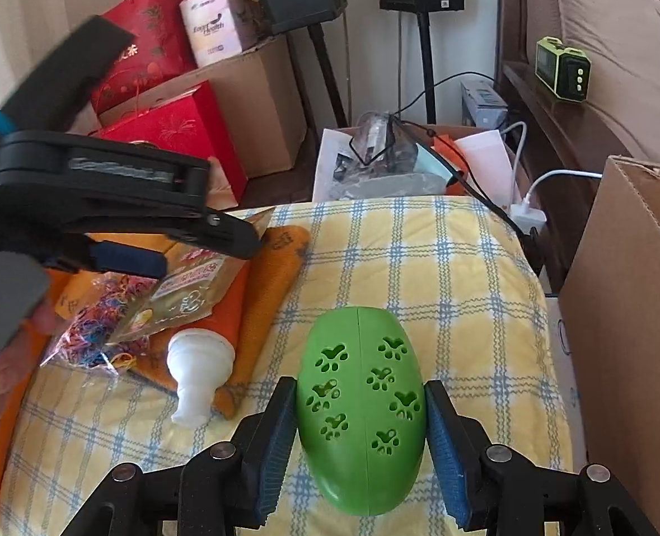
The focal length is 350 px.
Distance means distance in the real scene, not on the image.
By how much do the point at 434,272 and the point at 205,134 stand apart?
1.597ft

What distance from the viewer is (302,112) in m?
0.801

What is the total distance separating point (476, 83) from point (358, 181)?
0.557 meters

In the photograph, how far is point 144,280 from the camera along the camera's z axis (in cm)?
21.0

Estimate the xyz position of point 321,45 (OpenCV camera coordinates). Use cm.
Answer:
(-3.0, -48.9, 64.0)

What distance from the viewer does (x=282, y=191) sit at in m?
0.642

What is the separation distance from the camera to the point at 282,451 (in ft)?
0.288

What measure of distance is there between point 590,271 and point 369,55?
82.2cm

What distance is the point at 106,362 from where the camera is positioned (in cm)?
16.3

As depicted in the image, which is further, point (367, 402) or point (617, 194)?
point (617, 194)

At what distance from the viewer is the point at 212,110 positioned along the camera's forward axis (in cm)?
54.5

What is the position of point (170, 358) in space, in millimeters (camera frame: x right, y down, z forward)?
(-77, 41, 148)

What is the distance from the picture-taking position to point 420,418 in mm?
99

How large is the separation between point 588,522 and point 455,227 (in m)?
0.196

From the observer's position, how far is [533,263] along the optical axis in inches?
13.16

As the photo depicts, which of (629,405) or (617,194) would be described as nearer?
(629,405)

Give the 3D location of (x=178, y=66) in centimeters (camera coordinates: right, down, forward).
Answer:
(-28.9, -38.1, 52.0)

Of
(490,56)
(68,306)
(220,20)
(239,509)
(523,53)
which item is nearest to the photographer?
(239,509)

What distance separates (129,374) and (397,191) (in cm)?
39.5

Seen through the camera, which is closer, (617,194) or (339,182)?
(617,194)

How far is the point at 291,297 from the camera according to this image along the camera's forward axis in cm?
20.5

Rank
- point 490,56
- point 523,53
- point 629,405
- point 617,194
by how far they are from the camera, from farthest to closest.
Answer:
1. point 490,56
2. point 523,53
3. point 617,194
4. point 629,405
